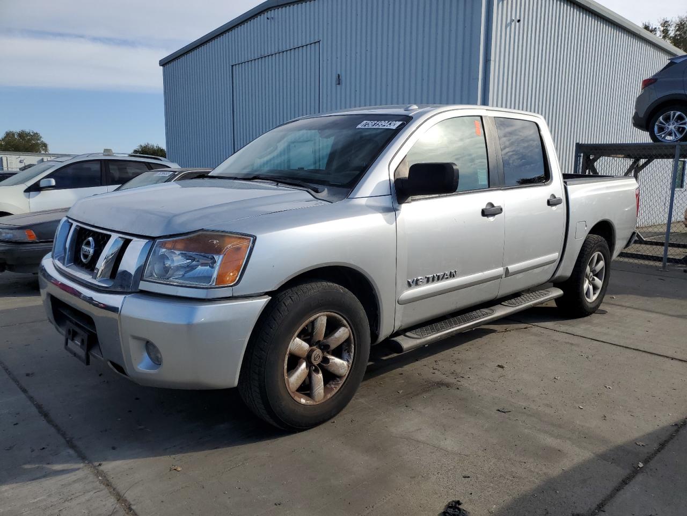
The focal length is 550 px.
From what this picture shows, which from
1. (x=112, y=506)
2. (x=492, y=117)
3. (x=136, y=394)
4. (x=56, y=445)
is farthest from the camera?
(x=492, y=117)

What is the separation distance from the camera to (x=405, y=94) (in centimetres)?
1078

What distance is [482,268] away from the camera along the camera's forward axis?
3953 millimetres

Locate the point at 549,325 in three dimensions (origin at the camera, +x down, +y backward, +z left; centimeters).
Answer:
(65, -529, -197)

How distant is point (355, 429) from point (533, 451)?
0.97 metres

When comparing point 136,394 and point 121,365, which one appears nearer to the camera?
point 121,365

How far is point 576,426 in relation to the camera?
3225mm

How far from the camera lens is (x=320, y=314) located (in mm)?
2959

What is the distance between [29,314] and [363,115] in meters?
3.97

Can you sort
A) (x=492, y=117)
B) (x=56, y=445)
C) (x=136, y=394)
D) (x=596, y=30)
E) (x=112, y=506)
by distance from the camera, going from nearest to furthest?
1. (x=112, y=506)
2. (x=56, y=445)
3. (x=136, y=394)
4. (x=492, y=117)
5. (x=596, y=30)

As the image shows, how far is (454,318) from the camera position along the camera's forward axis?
3955 millimetres

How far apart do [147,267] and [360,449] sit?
1435mm

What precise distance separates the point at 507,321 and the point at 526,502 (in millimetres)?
3148

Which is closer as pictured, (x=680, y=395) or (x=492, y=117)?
(x=680, y=395)

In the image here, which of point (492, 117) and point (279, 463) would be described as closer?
point (279, 463)

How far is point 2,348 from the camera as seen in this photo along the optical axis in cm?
446

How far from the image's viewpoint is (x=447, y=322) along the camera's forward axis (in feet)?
12.7

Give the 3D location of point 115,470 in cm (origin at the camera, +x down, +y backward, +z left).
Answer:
(104, -271, 111)

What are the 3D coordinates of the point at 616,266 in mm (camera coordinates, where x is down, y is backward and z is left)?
(144, -9016, -4443)

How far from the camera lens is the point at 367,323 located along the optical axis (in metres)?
3.21

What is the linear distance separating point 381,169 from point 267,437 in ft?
5.53

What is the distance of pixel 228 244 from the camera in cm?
266

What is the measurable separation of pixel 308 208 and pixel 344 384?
3.38 feet
